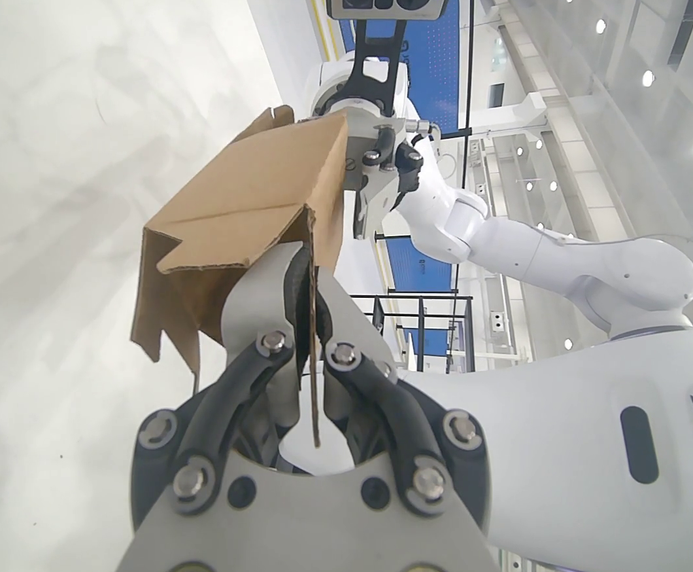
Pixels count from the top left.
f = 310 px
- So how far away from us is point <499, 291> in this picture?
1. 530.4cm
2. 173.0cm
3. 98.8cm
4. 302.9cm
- 1. 530.4cm
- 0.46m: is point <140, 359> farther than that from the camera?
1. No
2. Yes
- 1. No
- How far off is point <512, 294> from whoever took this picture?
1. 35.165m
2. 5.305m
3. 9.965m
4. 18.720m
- 2. 5.305m
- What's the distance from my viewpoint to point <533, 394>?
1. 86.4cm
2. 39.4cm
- 2. 39.4cm
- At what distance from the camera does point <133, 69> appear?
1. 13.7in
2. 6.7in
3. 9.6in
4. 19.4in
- 3. 9.6in
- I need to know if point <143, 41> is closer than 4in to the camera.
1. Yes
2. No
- 2. No
